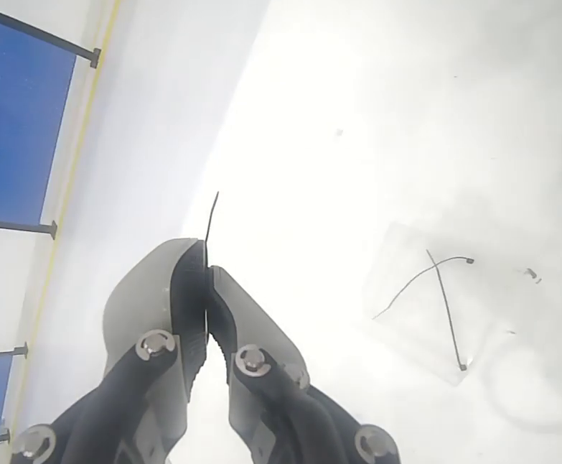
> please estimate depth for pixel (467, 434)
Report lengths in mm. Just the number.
273
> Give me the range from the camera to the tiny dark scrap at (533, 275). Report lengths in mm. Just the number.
269
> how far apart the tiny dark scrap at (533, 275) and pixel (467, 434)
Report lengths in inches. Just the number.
5.1
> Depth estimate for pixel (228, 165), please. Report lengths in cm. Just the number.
47.5
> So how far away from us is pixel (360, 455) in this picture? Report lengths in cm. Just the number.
7.1
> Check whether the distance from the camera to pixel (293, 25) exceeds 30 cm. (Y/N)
Y.
